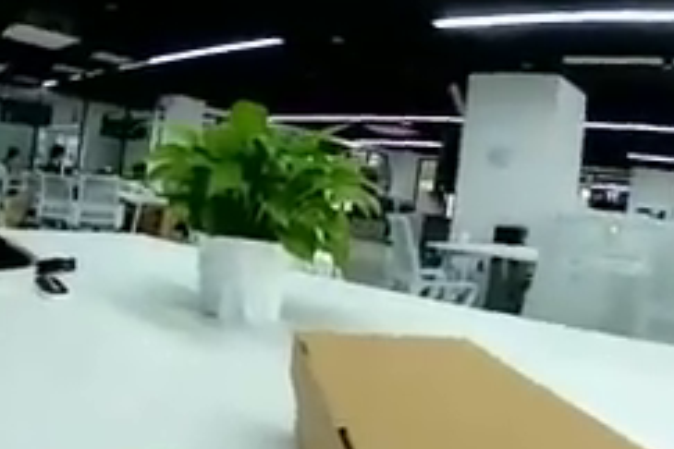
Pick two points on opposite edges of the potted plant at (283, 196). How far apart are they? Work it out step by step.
True size ≈ 27.0 cm
Edge pixels: (200, 240), (355, 159)
Apparent size = √((355 - 200)² + (240 - 159)²) = 175 px
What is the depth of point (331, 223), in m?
0.89
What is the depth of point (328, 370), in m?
0.37
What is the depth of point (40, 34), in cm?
471.1
